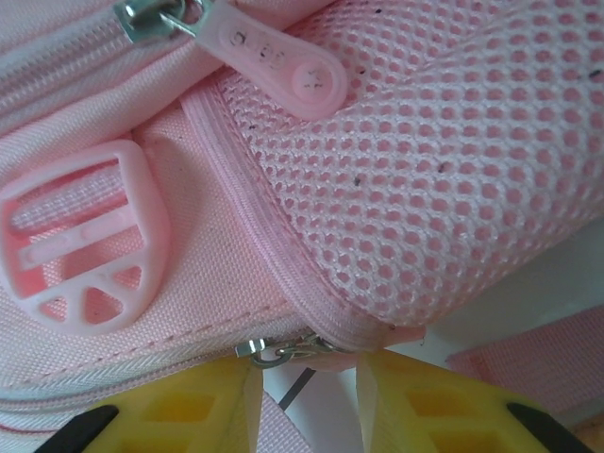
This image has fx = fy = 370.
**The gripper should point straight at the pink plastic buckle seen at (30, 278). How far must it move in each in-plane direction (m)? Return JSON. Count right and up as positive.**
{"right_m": -0.069, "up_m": 0.021}

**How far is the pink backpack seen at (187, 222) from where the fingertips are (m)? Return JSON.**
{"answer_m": 0.049}

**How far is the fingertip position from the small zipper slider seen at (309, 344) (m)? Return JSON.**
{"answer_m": 0.007}

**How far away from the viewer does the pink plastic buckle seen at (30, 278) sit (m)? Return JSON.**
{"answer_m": 0.092}

